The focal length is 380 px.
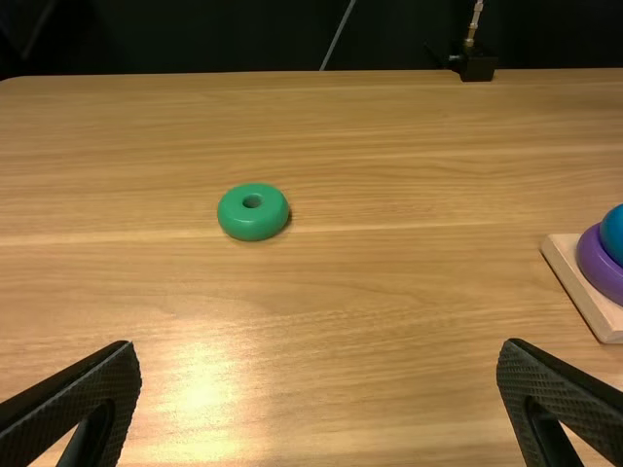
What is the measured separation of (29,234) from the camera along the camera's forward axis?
30.6 cm

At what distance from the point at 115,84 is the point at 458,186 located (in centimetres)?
48.1

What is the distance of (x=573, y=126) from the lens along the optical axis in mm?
451

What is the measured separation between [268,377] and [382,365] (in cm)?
6.8

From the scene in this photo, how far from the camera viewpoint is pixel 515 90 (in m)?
0.53

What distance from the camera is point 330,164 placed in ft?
1.26

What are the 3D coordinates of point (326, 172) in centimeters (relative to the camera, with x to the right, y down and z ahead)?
(1.1, -5.8, 37.4)

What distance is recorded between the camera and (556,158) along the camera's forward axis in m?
0.40

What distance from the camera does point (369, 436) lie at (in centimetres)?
19.7

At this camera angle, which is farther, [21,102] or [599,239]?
[21,102]

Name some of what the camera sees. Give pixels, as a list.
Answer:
- purple ring (596, 265)
- dark green ring (253, 225)

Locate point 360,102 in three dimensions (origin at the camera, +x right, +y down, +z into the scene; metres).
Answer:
(0.059, -0.167, 0.492)

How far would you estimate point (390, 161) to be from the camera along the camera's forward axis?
0.39m

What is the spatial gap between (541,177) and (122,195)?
15.80 inches

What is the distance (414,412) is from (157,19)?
603 mm

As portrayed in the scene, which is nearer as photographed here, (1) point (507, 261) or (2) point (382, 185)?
(1) point (507, 261)

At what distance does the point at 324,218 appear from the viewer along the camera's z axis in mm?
325

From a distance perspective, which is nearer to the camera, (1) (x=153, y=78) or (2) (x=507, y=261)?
(2) (x=507, y=261)
